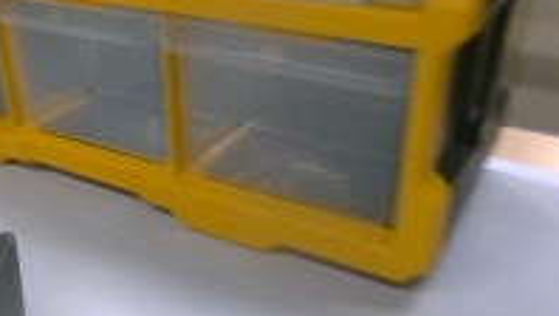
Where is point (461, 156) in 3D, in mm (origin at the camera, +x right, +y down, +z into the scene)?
(81, 0, 279)

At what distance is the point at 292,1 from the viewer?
249 millimetres

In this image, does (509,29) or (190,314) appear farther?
(509,29)

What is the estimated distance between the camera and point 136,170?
12.87 inches

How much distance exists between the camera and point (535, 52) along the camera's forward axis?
1.331 m

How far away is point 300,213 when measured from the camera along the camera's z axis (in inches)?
11.31

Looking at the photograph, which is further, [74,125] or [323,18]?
[74,125]

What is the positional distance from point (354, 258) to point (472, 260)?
65 mm

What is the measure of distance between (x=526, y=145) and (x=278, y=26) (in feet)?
0.803

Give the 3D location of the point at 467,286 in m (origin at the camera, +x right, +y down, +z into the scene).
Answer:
(0.085, 0.059, 0.281)

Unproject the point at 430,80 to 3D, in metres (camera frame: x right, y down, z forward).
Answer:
(0.055, -0.028, 0.232)

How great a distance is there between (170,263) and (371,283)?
0.312 feet

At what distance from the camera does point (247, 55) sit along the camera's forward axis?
0.864 feet

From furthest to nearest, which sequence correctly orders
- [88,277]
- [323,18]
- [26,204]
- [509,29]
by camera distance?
[26,204]
[509,29]
[88,277]
[323,18]

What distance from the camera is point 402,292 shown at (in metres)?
0.276

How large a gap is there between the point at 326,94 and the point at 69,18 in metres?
0.136

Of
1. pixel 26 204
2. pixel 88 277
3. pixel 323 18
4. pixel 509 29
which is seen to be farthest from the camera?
pixel 26 204

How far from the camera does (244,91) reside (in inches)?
11.38

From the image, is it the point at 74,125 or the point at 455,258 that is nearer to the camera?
the point at 455,258

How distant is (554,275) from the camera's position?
290 mm

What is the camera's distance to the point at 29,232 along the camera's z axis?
12.31 inches

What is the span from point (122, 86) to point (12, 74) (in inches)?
3.25

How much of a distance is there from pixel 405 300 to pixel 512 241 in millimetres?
79
